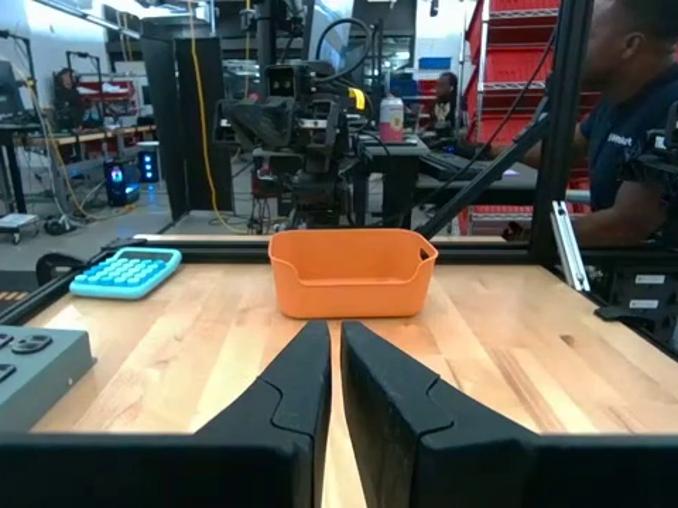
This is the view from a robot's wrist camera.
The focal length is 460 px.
Prompt: Is pixel (44, 116) set back farther from the camera than pixel (540, 422)? Return a boolean.
Response: True

Prompt: Say which is nearer to the lens: pixel (160, 91) or pixel (228, 254).
Response: Pixel (228, 254).

Prompt: Tell which is farther away: pixel (96, 40) or pixel (394, 242).
Response: Pixel (96, 40).

Prompt: What distance is pixel (14, 233) from the camera at? (Unit: m)
Response: 4.03 metres.

Prompt: Straight-line distance, pixel (228, 254) to pixel (160, 91)? (Unit: m)
Response: 3.91 metres.

Prompt: For the log: distance between pixel (14, 233) and pixel (96, 40)? (Unit: m)
Response: 2.18 metres.

Prompt: Distance of pixel (44, 116) relative to pixel (540, 422)? (Unit: m)
Response: 4.82 metres.

